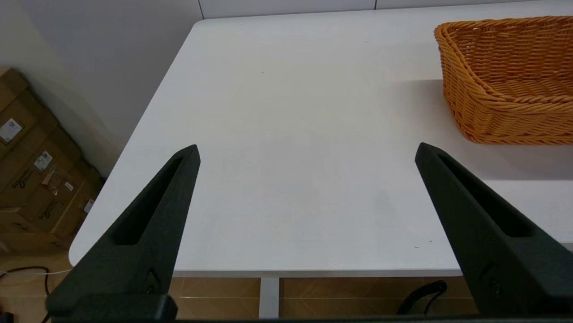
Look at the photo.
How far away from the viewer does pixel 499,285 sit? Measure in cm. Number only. 7.4
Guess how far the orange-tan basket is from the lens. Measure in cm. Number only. 46.8
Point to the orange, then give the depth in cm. No orange visible.
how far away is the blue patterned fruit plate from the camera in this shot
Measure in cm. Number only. Not in frame.
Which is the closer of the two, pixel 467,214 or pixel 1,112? pixel 467,214
